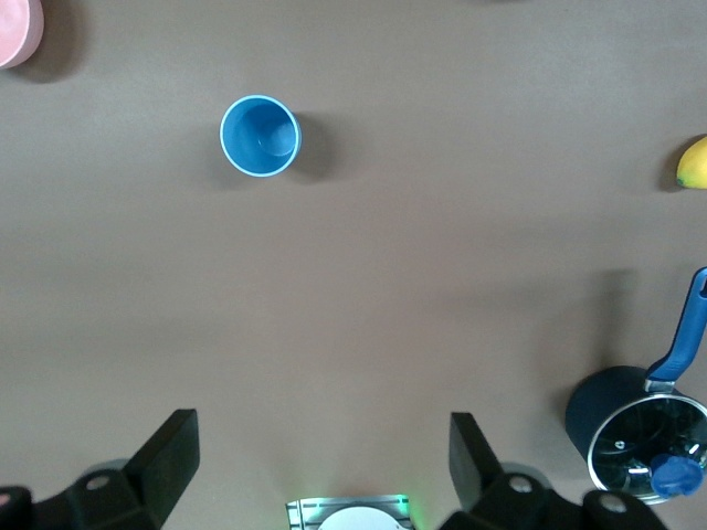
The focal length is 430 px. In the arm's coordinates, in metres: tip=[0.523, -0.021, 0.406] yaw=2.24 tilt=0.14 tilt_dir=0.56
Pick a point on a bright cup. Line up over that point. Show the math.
Bright cup: pixel (261, 133)
Going straight down, the gripper lands at: (349, 232)
Error right in the image ≈ -0.106 m
Error up in the image ≈ 0.125 m
Image right, in the arm's axes = (cos(yaw), sin(yaw)) = (cos(2.24), sin(2.24)) = (-0.620, 0.784)
Image up, in the arm's axes = (-sin(yaw), cos(yaw)) = (-0.784, -0.620)
Move = error right * image right + error up * image up = -0.106 * (-0.620, 0.784) + 0.125 * (-0.784, -0.620) = (-0.032, -0.161) m
New position = tip + move = (0.523, -0.021) + (-0.032, -0.161) = (0.491, -0.182) m
Distance to move = sqrt((-0.032)^2 + (-0.161)^2) = 0.164 m
Lined up before moving (within 0.02 m)? 0.164 >= 0.02, so no
